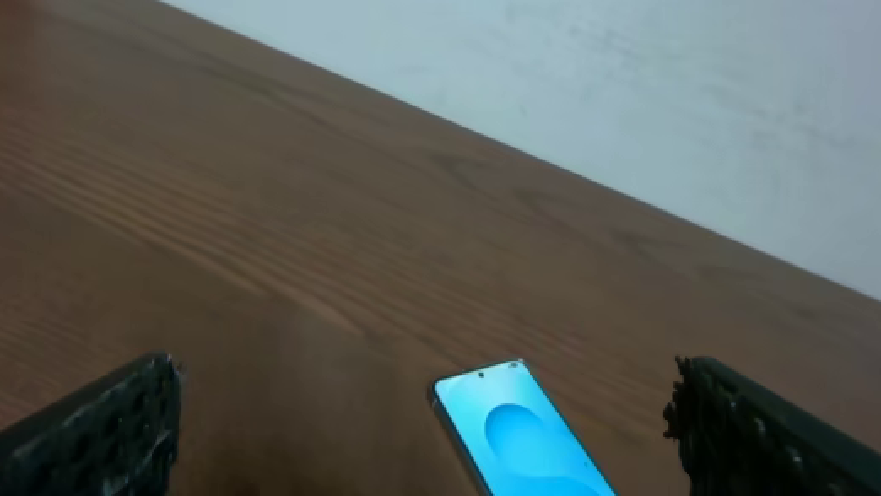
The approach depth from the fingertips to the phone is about 5 inches.
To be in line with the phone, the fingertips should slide 2 inches to the right.
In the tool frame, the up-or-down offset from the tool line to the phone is 7 inches down.
